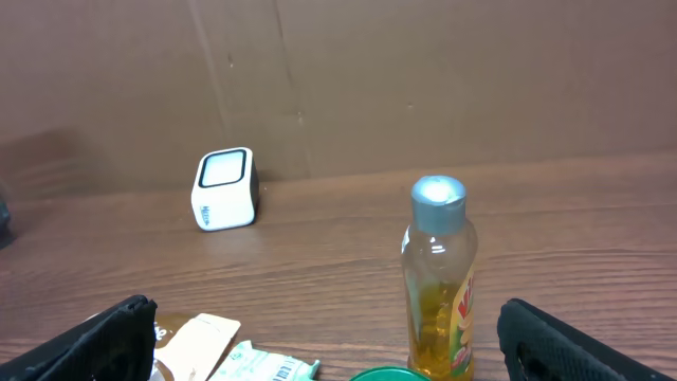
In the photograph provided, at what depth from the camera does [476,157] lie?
1.926 feet

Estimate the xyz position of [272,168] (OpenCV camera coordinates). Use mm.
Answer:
(-121, -39, 663)

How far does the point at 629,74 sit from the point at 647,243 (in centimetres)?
28.5

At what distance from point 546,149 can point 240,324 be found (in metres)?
0.534

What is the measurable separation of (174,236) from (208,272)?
138mm

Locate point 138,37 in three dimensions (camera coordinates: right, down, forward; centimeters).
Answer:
(-34.4, -26.4, 59.3)

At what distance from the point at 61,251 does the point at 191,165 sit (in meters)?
0.255

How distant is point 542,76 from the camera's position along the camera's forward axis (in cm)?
51.7

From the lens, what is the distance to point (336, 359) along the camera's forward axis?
292 millimetres

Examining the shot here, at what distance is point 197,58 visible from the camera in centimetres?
59.3

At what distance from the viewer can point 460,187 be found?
0.627 feet

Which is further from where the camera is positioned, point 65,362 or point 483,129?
point 483,129

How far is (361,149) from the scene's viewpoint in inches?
24.27

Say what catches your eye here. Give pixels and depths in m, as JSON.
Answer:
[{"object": "bottle", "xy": [441, 286], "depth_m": 0.206}, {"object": "brown cardboard wall", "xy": [424, 73], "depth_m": 0.543}, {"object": "white scanner", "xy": [225, 189], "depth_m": 0.509}]

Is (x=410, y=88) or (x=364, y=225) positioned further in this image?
(x=410, y=88)

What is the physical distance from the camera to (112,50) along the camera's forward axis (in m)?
0.611

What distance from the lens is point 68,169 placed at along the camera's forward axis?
0.751 metres

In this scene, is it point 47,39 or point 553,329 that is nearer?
point 553,329
